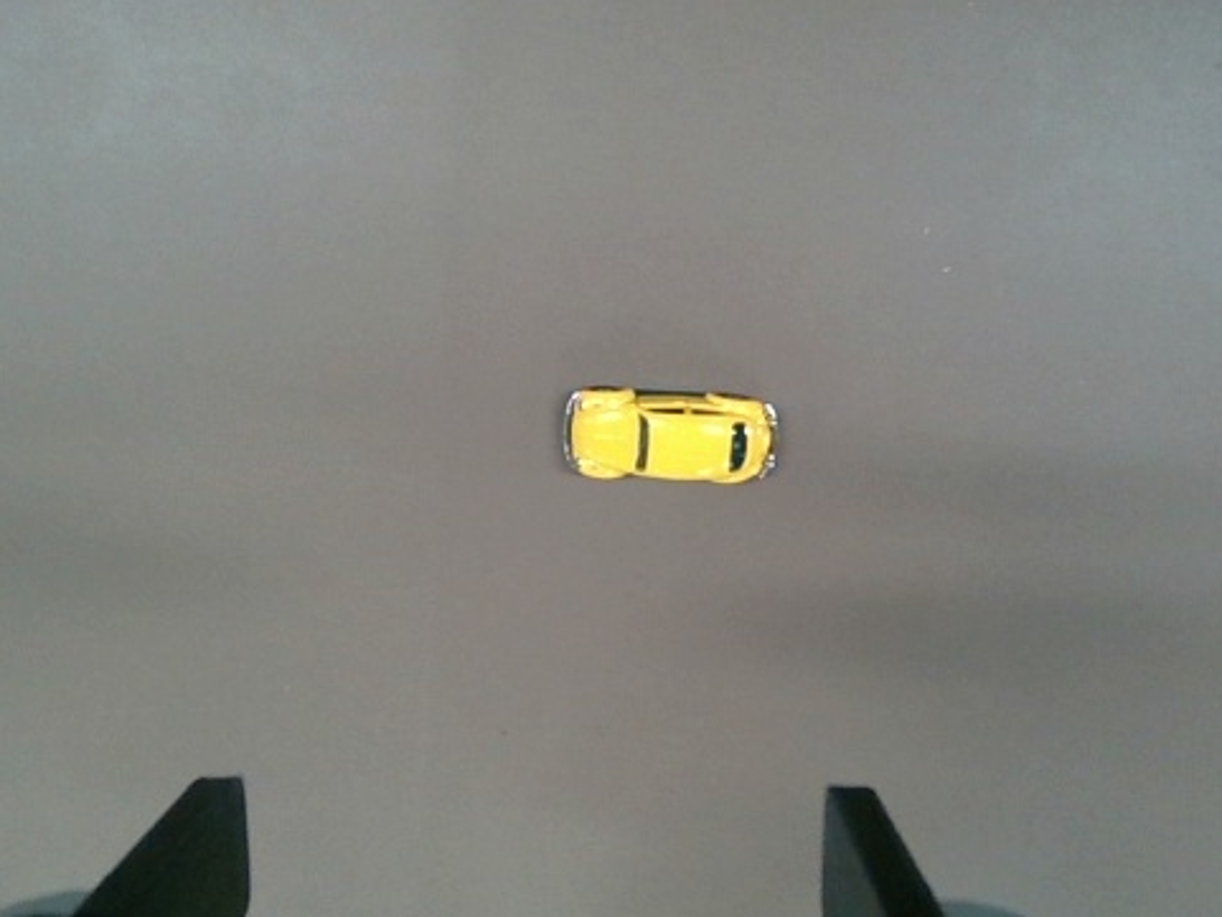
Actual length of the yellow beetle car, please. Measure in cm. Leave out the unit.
11.0
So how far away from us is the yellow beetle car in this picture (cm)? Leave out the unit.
50.9
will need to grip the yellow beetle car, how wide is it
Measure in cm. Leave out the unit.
4.6
